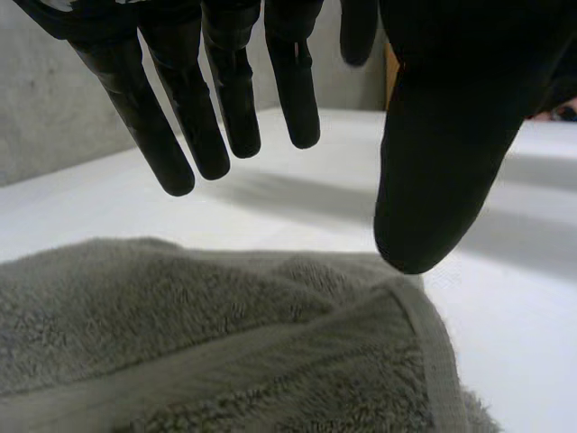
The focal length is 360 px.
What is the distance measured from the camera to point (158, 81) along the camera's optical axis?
0.742 m

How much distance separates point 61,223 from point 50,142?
0.315m

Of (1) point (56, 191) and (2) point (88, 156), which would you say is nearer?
(1) point (56, 191)

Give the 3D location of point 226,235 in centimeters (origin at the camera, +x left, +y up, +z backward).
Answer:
(6.0, -1.6, -33.7)

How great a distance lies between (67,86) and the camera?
63.8cm

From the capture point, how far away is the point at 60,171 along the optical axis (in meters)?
0.654

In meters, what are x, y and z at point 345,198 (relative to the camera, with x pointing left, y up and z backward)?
(-0.061, 0.023, -0.384)

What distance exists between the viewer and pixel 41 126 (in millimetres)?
627

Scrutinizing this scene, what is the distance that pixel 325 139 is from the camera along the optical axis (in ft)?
1.988

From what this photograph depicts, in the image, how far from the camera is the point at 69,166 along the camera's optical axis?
0.671 meters

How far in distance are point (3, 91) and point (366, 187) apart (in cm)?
61.1

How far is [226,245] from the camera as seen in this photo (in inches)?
12.61

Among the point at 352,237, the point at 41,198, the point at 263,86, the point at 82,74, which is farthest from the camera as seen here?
the point at 263,86

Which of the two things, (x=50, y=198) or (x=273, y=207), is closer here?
(x=273, y=207)

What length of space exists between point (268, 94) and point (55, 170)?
1.806 ft

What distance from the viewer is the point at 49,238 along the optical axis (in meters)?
0.383

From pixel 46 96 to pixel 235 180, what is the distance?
426mm
